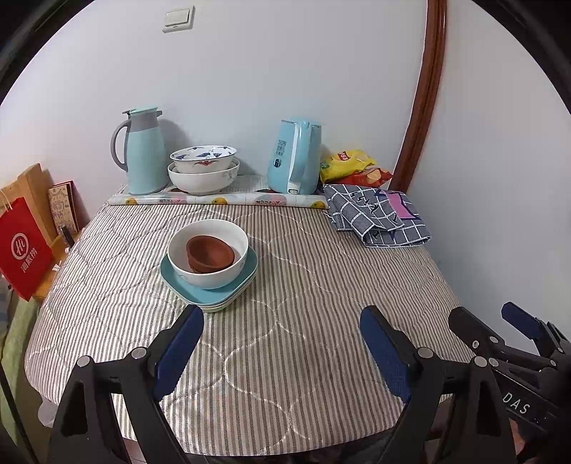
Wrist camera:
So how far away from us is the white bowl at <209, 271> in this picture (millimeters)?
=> 286 mm
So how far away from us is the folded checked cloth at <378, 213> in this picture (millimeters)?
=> 514 mm
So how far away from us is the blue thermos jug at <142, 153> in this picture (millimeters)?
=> 445 mm
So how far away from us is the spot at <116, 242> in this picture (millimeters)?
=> 378 mm
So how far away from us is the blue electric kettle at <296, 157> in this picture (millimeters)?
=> 458 mm
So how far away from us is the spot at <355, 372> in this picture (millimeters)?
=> 262 mm
